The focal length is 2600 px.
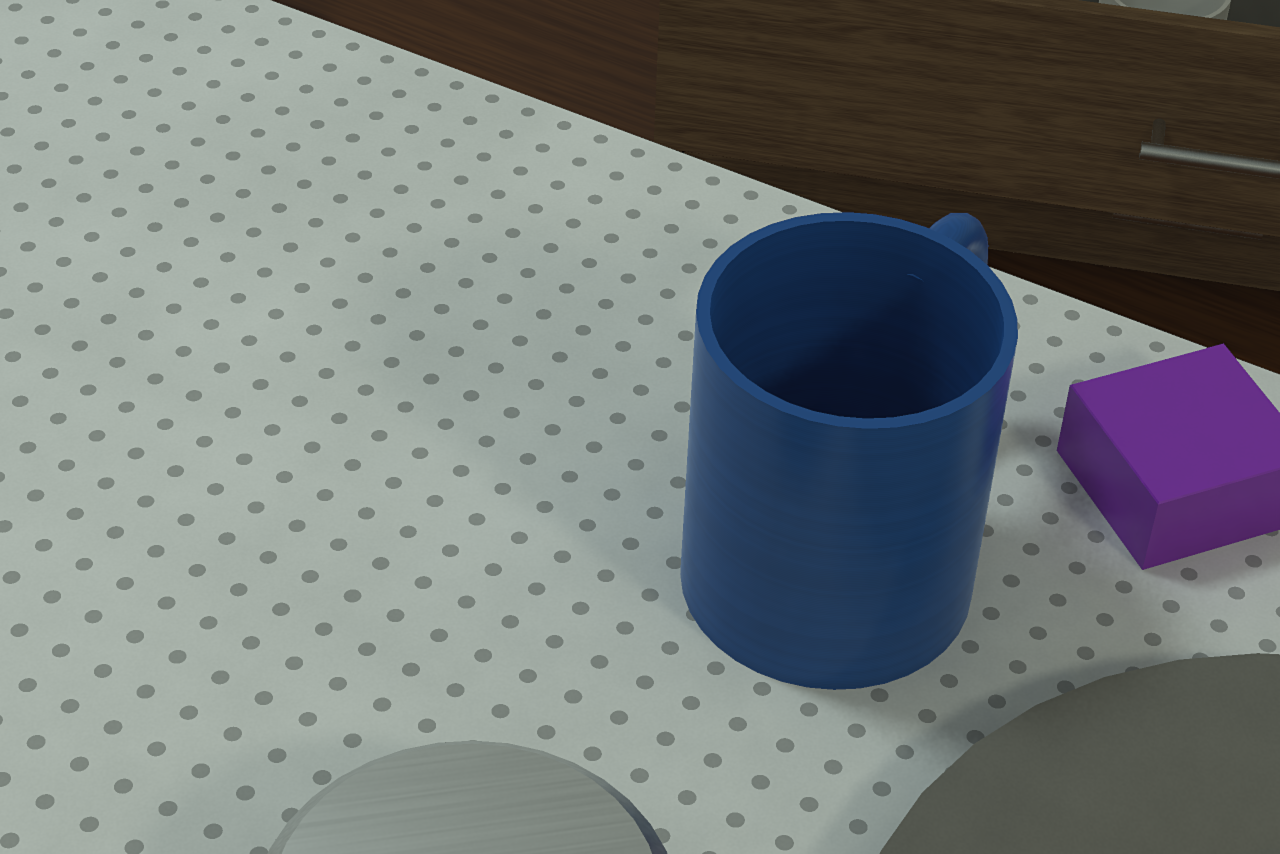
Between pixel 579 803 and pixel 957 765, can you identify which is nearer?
pixel 579 803

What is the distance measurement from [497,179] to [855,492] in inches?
8.29

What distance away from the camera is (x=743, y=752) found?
58.4 cm

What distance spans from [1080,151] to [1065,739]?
1.129 meters

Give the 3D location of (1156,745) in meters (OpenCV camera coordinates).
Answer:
(0.114, 0.070, 0.574)

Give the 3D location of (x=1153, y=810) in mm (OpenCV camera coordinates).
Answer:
(111, 83, 565)

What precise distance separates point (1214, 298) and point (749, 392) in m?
1.402

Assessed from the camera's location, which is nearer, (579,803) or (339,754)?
(579,803)

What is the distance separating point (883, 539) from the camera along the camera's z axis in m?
0.564

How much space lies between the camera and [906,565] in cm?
57.2

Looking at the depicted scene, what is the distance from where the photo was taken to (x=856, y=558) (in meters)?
0.567

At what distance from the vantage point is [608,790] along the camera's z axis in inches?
20.98

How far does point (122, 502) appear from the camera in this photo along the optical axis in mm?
634

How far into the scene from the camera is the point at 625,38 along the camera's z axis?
2093mm

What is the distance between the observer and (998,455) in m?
0.654

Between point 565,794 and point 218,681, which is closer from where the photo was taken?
point 565,794

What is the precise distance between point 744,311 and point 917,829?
12.4cm
